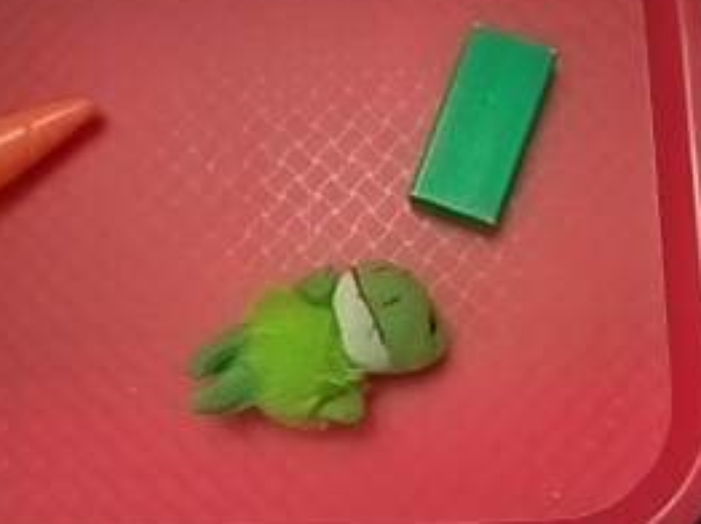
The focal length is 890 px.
1. Give me the longest visible dimension of the green block at [488, 126].
(A) 0.039m (B) 0.063m
B
2. How wide does the hand have to open to take the green block at [488, 126]?
(A) 0.049m (B) 0.030m (C) 0.019m
B
3. Please tell me the depth of the green block at [488, 126] as seen from the camera.
(A) 0.286m (B) 0.519m
A
